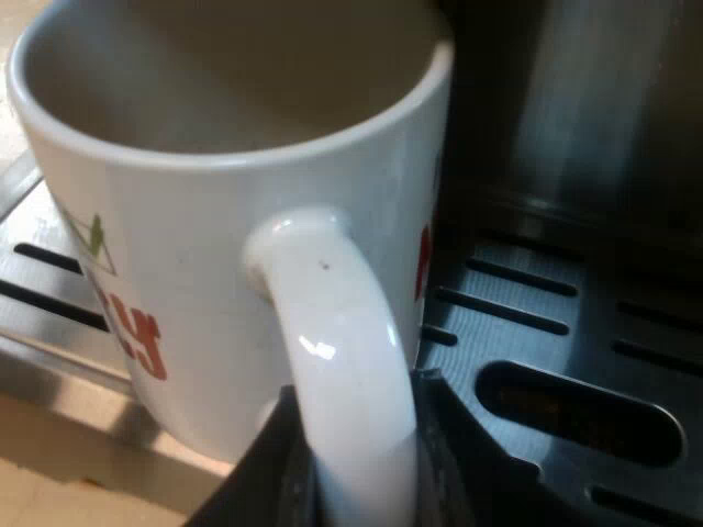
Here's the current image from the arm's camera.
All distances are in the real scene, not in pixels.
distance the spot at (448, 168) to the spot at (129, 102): 11.8 cm
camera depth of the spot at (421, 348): 19.8 cm
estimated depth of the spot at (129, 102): 15.0 cm
